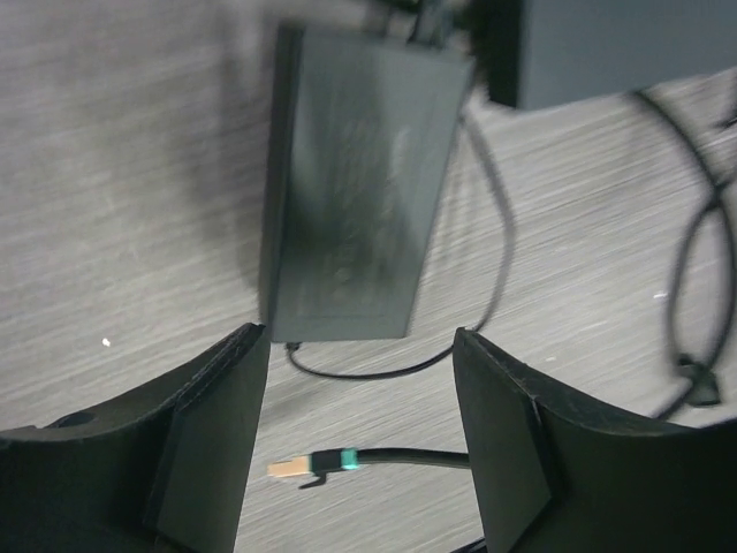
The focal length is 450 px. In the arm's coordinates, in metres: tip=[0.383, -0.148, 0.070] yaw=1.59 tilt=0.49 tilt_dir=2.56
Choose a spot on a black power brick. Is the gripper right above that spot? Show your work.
Black power brick: at (357, 184)
Spot straight below the gripper: (344, 305)
Gap right in the picture ≈ 0.005 m
Gap up in the picture ≈ 0.045 m
Picture right, in the arm's axes = (cos(yaw), sin(yaw)) = (cos(1.59), sin(1.59)) = (-0.019, 1.000)
Picture up, in the arm's axes = (-sin(yaw), cos(yaw)) = (-1.000, -0.019)
Move = gap right × picture right + gap up × picture up = 0.005 × (-0.019, 1.000) + 0.045 × (-1.000, -0.019) = (-0.045, 0.004) m
New position = tip + move = (0.383, -0.148) + (-0.045, 0.004) = (0.338, -0.144) m
Length of the move = √((-0.045)² + 0.004²) = 0.045 m
Lined up (within 0.02 m)? 0.045 ≥ 0.02, so no
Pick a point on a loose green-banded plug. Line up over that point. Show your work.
Loose green-banded plug: at (309, 466)
Spot straight below the gripper: (344, 305)
Gap right in the picture ≈ -0.018 m
Gap up in the picture ≈ -0.084 m
Picture right, in the arm's axes = (cos(yaw), sin(yaw)) = (cos(1.59), sin(1.59)) = (-0.019, 1.000)
Picture up, in the arm's axes = (-sin(yaw), cos(yaw)) = (-1.000, -0.019)
Move = gap right × picture right + gap up × picture up = -0.018 × (-0.019, 1.000) + (-0.084) × (-1.000, -0.019) = (0.084, -0.016) m
New position = tip + move = (0.383, -0.148) + (0.084, -0.016) = (0.467, -0.164) m
Length of the move = √(0.084² + (-0.016)²) = 0.086 m
Lined up before the move (within 0.02 m)? 0.086 ≥ 0.02, so no
